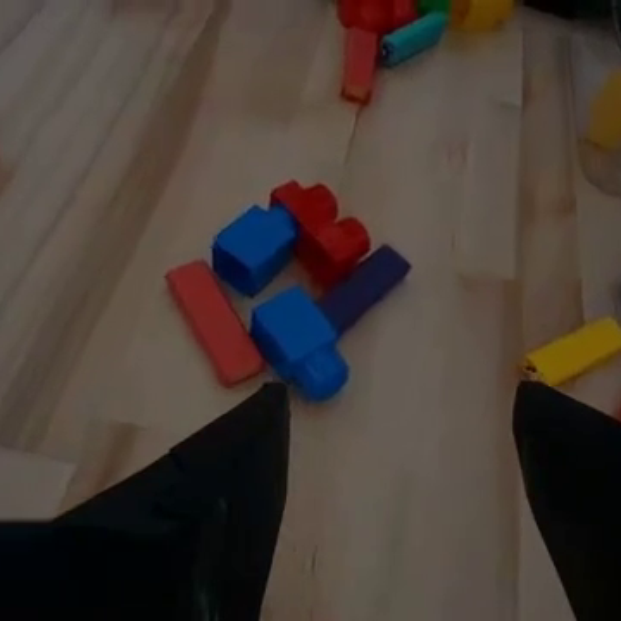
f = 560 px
A hand reaching in from which edge of the photo is less likely to knock the yellow block located at <571, 354>, right or left?

left

Without any mirroring error, which side of the gripper does the yellow block located at <571, 354> show up on in the camera image, left or right?

right

